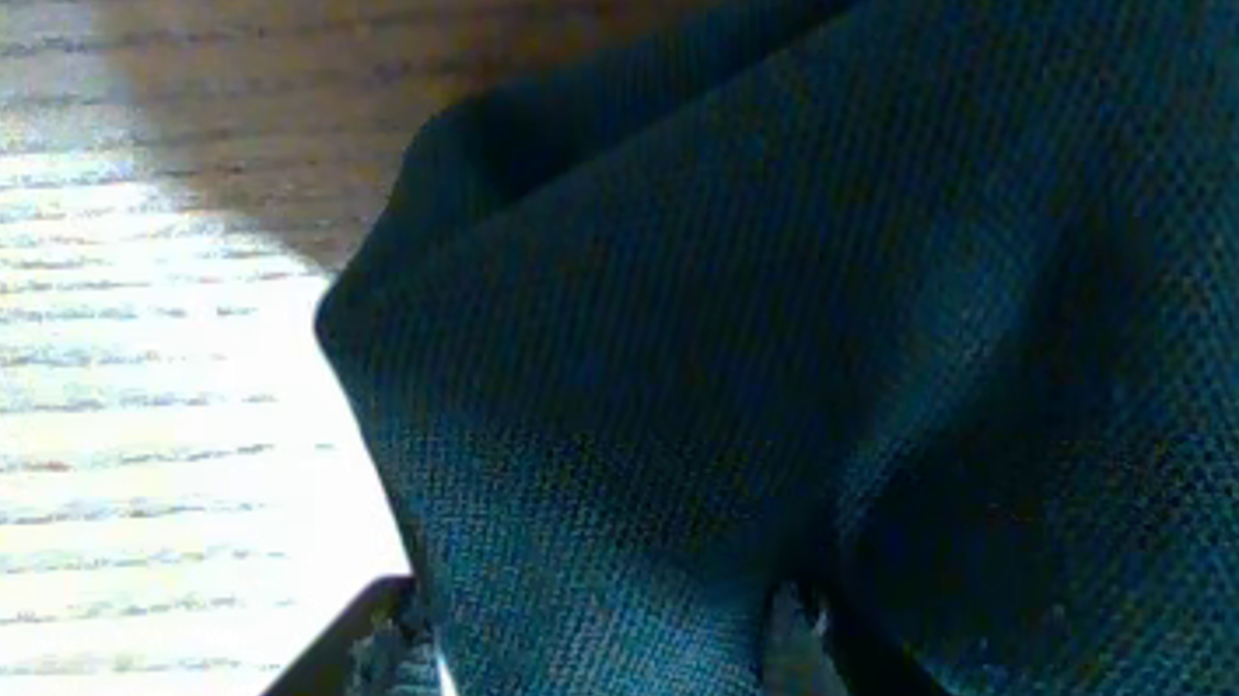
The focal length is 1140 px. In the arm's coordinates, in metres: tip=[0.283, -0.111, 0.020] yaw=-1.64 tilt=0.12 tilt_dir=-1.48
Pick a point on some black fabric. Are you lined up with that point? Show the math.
Black fabric: at (1079, 295)
Going straight down, the gripper lands at: (591, 635)
Offset right in the picture: about 0.033 m
Offset up in the picture: about 0.034 m
Picture right, in the arm's axes = (cos(yaw), sin(yaw)) = (cos(-1.64), sin(-1.64)) = (-0.069, -0.998)
Picture up, in the arm's axes = (-sin(yaw), cos(yaw)) = (0.998, -0.069)
Move = offset right * picture right + offset up * picture up = 0.033 * (-0.069, -0.998) + 0.034 * (0.998, -0.069) = (0.032, -0.035) m
New position = tip + move = (0.283, -0.111) + (0.032, -0.035) = (0.315, -0.146) m
Length of the move = sqrt(0.032^2 + (-0.035)^2) = 0.047 m
Lined up (within 0.02 m)? 0.047 >= 0.02, so no
